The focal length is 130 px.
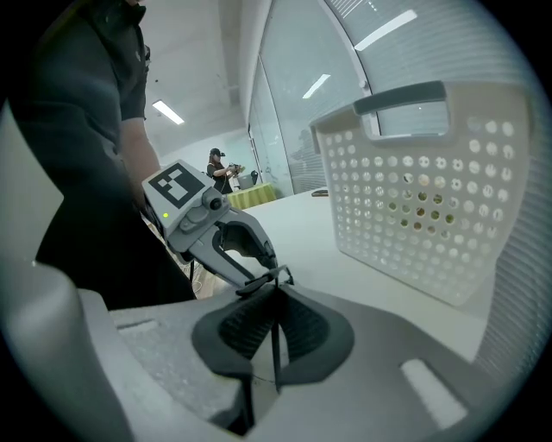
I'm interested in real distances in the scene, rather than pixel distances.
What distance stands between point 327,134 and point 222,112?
14.584ft

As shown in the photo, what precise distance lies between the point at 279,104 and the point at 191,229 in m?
1.50

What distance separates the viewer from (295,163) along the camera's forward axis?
1.24m

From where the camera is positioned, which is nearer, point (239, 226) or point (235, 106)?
point (239, 226)

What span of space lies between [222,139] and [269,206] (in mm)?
3852

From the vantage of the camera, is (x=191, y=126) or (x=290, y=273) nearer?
(x=290, y=273)

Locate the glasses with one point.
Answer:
[274,332]

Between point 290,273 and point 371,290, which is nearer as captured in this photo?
point 371,290

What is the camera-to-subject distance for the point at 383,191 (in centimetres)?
11.7

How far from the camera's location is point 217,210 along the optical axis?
6.77 inches

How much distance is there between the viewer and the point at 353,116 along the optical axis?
0.336ft

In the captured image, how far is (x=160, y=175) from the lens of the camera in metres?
0.12

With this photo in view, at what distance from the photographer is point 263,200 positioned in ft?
6.66

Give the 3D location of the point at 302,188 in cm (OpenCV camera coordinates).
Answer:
(26.2, -32.1, 128.0)

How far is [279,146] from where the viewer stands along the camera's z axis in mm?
1507

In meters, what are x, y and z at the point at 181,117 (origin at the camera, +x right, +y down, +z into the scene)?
(-2.738, -2.962, 2.660)

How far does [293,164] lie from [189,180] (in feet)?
4.26

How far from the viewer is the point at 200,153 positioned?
333.3 centimetres
